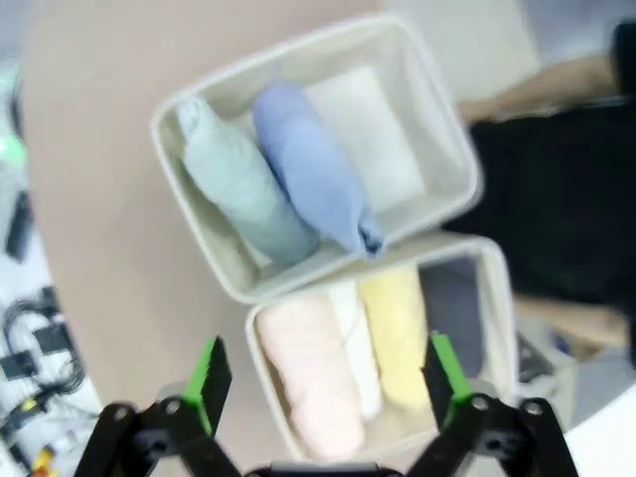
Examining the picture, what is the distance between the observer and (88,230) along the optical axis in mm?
459

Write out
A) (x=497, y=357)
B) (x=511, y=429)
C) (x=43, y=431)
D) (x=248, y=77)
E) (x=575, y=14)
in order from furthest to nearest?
1. (x=575, y=14)
2. (x=43, y=431)
3. (x=497, y=357)
4. (x=248, y=77)
5. (x=511, y=429)

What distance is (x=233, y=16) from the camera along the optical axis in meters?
0.427

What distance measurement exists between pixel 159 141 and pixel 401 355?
0.370 metres

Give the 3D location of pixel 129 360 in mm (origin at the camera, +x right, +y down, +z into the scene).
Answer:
(-293, 175, 489)

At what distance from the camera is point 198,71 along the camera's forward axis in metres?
0.437

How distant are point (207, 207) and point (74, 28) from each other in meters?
0.412

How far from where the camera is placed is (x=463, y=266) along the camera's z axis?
16.58 inches

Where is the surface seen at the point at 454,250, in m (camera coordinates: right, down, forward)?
(0.139, 0.004, 0.352)

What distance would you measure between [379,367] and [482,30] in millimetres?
1534

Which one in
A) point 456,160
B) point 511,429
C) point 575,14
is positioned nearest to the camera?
point 511,429

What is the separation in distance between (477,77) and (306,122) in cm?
133.5

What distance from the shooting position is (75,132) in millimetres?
436

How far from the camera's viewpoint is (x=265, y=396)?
1.666 ft

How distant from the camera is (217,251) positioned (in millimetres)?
352

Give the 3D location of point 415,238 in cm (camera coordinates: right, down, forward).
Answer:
(11.3, -1.0, 41.2)

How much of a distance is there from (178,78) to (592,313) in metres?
0.689

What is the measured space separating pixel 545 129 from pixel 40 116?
2.508ft

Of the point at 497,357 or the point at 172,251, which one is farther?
the point at 172,251

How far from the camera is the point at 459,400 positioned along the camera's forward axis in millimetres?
95

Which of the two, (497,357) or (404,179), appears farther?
(404,179)

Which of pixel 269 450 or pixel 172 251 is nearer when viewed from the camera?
pixel 172 251

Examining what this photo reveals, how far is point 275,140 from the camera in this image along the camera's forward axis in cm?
35.0
